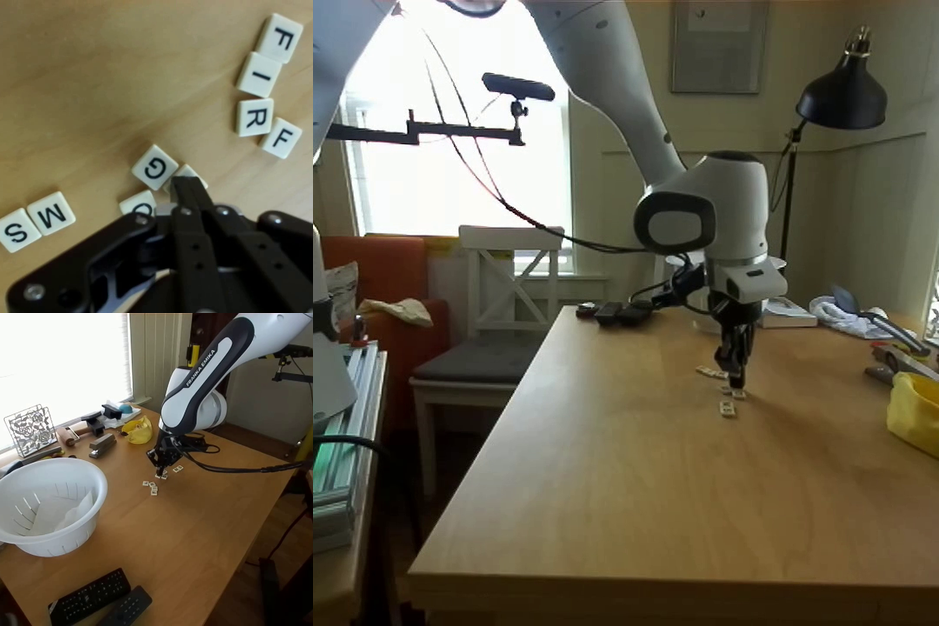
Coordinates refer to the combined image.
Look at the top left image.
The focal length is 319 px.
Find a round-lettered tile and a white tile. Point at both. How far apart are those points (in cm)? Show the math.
Round-lettered tile: pixel (138, 202), depth: about 16.8 cm
White tile: pixel (191, 174), depth: about 17.1 cm
Difference across the image: about 3.2 cm
Depth difference = 17.1 - 16.8 = 0.3 cm
Distance = sqrt(difference across the image^2 + depth difference^2) = sqrt(3.2^2 + 0.3^2) = 3.2 cm
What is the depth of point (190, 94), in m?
0.158
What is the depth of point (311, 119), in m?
0.180
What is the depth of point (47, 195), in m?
0.160
